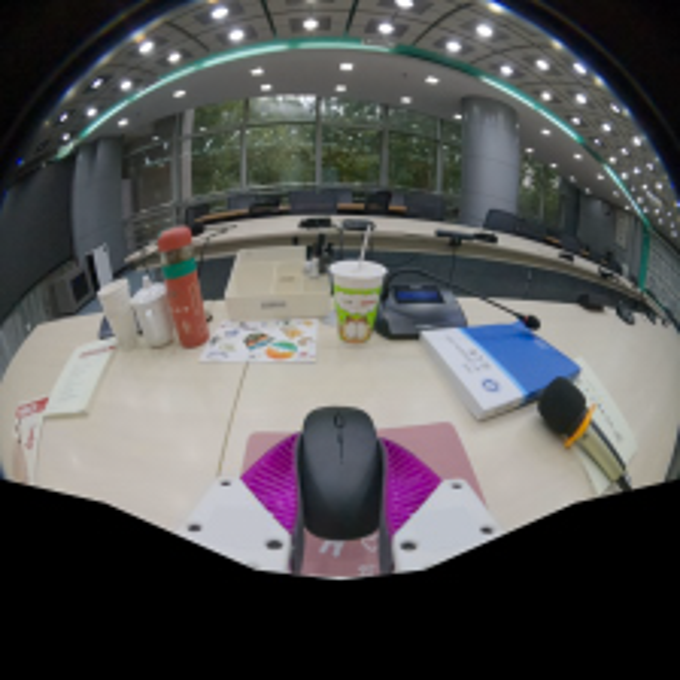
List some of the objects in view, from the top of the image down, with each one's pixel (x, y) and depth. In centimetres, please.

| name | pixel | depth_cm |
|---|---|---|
| red bottle | [174, 247] | 35.6 |
| beige box | [262, 283] | 55.6 |
| white paper cup | [356, 286] | 40.0 |
| white ceramic mug | [150, 305] | 39.1 |
| white paper cup | [116, 320] | 39.4 |
| black conference microphone | [529, 323] | 46.0 |
| colorful sticker sheet | [292, 341] | 47.7 |
| blue and white book | [496, 368] | 37.6 |
| pink mouse pad | [438, 444] | 29.0 |

